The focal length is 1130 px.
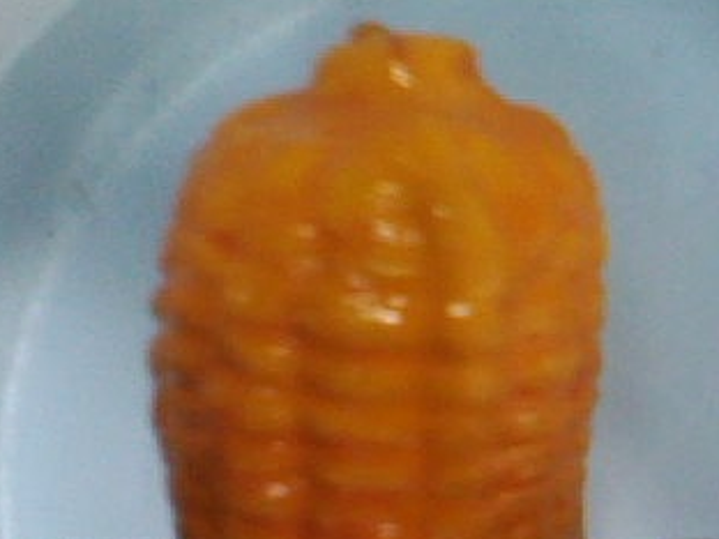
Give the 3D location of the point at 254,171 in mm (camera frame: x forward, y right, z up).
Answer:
(106, -10, 9)

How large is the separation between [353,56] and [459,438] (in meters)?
0.039

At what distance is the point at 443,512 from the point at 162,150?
72mm

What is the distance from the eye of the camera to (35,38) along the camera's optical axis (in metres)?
0.154

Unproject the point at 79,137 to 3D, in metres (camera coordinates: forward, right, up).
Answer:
(0.156, -0.038, 0.018)

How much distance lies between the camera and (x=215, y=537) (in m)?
0.109

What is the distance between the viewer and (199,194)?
10.9 centimetres

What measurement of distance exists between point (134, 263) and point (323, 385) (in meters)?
0.065

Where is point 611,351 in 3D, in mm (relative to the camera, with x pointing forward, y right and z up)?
(147, 33, -11)

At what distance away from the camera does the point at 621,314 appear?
0.146m

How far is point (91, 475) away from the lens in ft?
0.545

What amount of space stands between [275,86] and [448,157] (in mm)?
54

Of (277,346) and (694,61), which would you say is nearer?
(277,346)

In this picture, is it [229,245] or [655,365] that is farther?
[655,365]

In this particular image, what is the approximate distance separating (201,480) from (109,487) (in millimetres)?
62

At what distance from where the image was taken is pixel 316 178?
0.339 feet

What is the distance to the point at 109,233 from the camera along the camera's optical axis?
6.29 inches

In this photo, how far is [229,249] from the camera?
0.344ft

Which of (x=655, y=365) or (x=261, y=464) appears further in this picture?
(x=655, y=365)

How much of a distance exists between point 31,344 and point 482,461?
0.271 ft

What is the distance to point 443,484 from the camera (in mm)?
105
